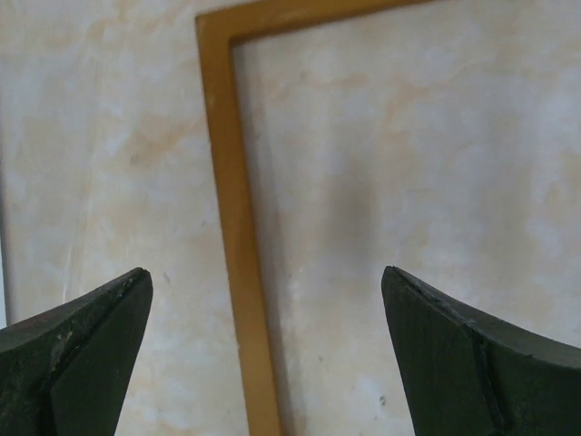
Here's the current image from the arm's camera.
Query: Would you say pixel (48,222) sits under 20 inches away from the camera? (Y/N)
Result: Y.
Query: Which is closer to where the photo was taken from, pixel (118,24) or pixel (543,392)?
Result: Pixel (543,392).
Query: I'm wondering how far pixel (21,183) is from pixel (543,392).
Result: About 12.7 inches.
